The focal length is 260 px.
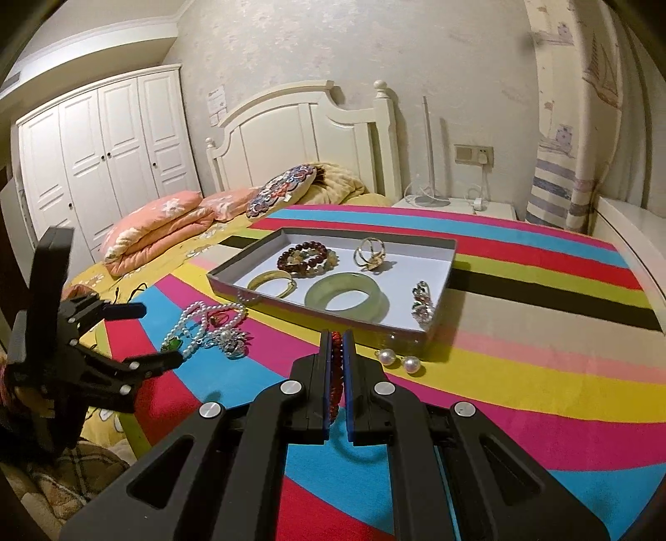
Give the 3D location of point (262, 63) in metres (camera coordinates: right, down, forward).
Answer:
(-0.461, -1.339, 1.162)

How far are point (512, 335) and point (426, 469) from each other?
0.199 meters

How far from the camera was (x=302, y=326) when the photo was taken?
252 millimetres

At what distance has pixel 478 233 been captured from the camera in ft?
1.215

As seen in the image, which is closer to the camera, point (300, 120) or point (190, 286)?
point (190, 286)

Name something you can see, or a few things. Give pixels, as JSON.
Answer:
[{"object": "pale wall", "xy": [375, 50]}]

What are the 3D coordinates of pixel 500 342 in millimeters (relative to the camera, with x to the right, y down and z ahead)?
(146, 58, 187)

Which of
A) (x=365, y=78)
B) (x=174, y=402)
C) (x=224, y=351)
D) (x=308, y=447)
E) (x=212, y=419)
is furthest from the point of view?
(x=365, y=78)

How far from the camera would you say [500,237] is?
0.349 metres

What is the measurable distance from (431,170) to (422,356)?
97.5 cm

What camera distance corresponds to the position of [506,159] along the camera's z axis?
805mm

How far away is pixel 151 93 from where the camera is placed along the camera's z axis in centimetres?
142.1

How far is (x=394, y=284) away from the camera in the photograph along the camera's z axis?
0.934 ft

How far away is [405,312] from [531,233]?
0.312 meters

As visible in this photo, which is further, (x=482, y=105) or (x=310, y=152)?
(x=310, y=152)

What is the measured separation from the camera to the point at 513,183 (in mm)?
837

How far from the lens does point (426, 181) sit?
3.527 ft

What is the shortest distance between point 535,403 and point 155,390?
33.5 centimetres
